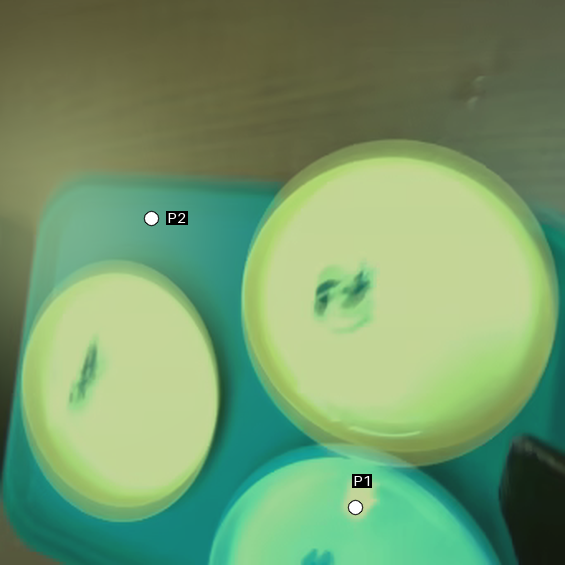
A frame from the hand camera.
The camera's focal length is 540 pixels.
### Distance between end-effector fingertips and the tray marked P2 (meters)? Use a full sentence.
From the fingertips, the distance to the tray marked P2 comes to 0.357m.

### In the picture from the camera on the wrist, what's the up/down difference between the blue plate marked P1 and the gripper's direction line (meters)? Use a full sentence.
On the wrist cam picture, the blue plate marked P1 is away from where the fingers aim, vertically, by 0.214m down.

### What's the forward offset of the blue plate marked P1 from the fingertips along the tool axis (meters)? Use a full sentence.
Projected onto the approach axis, the distance from the fingertips to the blue plate marked P1 comes to 0.177m.

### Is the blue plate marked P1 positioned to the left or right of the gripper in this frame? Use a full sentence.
To grasp the blue plate marked P1, the jaws have to slide right.

